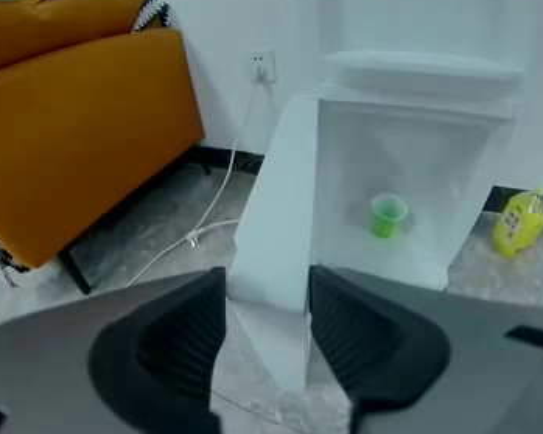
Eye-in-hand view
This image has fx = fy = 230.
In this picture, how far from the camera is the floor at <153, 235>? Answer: 69 cm from the camera.
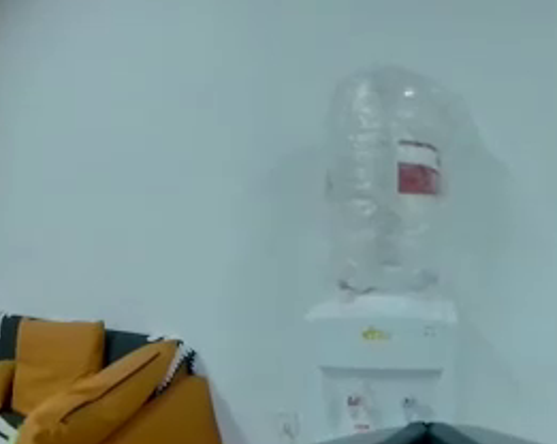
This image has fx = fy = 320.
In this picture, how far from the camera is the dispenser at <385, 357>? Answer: 55 cm from the camera.
